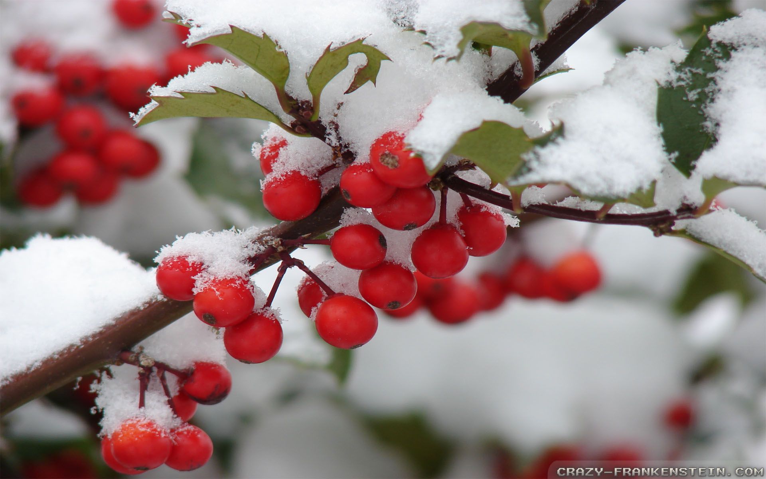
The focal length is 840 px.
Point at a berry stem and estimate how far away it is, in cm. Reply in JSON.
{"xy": [307, 272], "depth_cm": 12.4}
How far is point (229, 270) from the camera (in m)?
0.121
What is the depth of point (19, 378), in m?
0.133
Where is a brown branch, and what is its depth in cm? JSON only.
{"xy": [570, 211], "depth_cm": 11.4}
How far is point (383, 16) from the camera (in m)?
0.116
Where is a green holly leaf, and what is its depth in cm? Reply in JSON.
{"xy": [211, 108], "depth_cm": 11.5}
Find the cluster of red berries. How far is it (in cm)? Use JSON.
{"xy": [176, 441], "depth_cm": 13.3}
